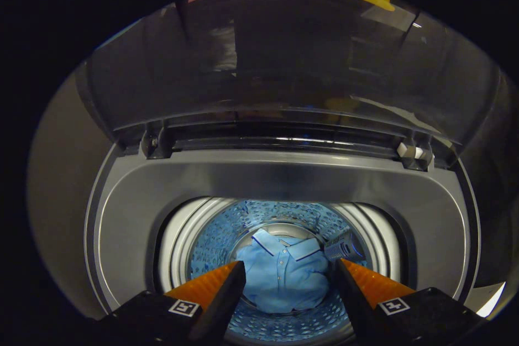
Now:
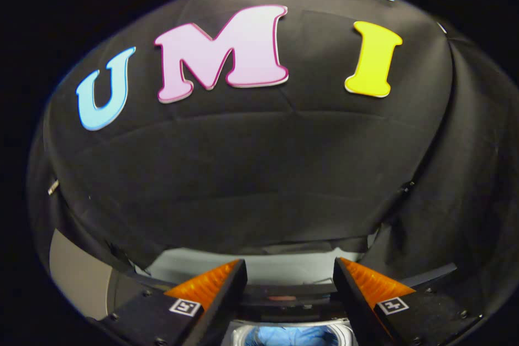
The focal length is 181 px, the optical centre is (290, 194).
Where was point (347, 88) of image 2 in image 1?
out of view
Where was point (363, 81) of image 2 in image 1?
out of view
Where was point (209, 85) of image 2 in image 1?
out of view
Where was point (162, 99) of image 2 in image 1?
out of view
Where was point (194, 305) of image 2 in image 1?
on the gripper
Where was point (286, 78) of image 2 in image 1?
out of view
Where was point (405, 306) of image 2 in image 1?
on the gripper
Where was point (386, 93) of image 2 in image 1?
out of view
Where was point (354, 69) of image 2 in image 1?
out of view
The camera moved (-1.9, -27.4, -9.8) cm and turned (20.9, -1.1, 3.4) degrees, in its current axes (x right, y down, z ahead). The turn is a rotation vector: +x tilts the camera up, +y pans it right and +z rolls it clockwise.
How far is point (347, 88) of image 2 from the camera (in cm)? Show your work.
In image 1: out of view, so can't triangulate
Depth ~ 38.3 cm
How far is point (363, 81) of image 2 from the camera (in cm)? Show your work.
In image 1: out of view, so can't triangulate
Depth ~ 36.4 cm
